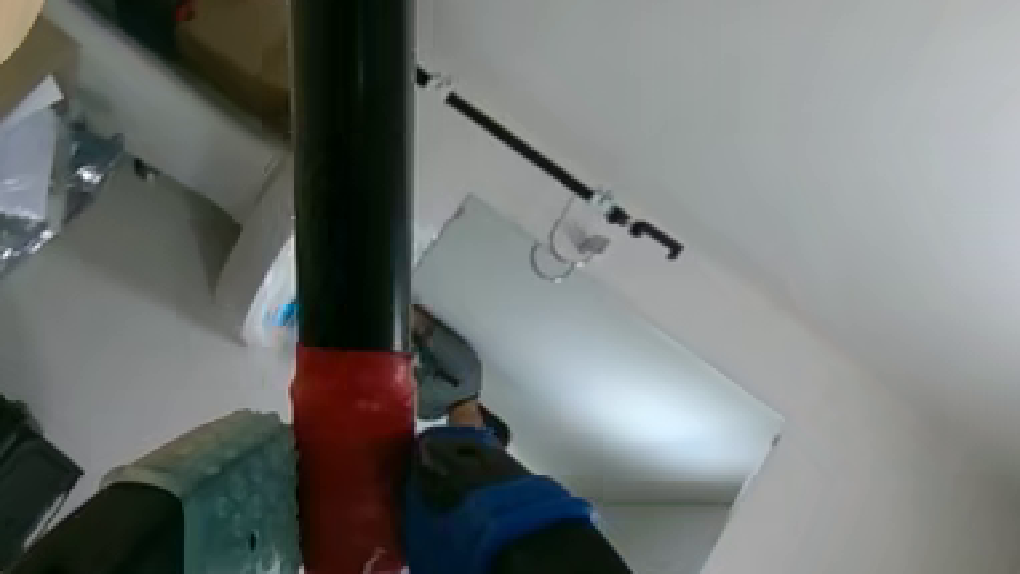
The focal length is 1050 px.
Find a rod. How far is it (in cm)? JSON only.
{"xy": [351, 137], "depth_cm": 10.5}
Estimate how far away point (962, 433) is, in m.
2.44
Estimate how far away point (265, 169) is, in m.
2.02
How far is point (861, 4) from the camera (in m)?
1.51
